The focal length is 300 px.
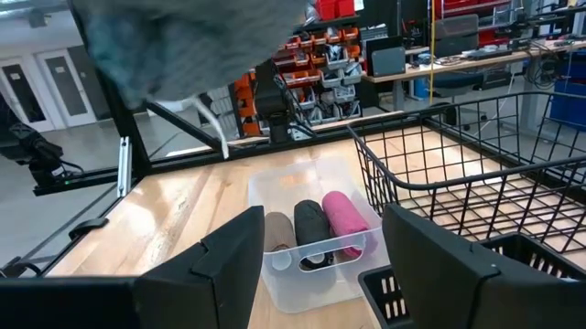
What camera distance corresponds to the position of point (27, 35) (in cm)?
349.8

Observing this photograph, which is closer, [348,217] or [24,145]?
[348,217]

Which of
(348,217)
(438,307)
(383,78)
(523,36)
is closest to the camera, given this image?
(438,307)

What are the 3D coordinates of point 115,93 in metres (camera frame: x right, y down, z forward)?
(-0.424, -0.173, 0.698)

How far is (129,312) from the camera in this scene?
0.035m

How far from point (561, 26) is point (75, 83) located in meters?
6.109

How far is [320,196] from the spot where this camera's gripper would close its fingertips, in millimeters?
405

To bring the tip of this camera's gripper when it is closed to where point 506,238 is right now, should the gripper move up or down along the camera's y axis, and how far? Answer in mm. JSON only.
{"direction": "down", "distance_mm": 47}

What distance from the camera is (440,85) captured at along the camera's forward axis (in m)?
2.717

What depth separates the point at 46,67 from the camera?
3641mm

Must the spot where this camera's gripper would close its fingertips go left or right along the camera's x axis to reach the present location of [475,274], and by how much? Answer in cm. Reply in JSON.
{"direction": "right", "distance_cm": 2.6}

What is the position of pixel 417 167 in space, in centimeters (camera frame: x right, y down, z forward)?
(23.2, 0.3, 55.2)

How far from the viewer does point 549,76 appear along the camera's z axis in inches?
101.22

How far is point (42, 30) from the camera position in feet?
11.516

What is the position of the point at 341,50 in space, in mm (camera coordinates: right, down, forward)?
(362, -890, 2269)

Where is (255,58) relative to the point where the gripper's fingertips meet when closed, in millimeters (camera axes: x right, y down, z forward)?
(-28, -67, 25)

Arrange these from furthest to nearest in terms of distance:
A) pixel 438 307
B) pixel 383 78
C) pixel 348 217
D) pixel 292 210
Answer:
pixel 383 78, pixel 292 210, pixel 348 217, pixel 438 307

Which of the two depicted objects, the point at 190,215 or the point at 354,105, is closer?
the point at 190,215

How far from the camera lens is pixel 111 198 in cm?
71.3

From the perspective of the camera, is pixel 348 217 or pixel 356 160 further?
pixel 356 160

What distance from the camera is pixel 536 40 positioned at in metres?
2.565

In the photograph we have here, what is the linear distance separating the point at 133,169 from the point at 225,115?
2118mm

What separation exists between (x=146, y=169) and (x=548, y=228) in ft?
2.648

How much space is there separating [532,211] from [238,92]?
2.493 meters

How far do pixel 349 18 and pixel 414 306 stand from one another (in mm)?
2392

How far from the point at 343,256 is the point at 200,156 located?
599mm

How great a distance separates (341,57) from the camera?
228.4 cm
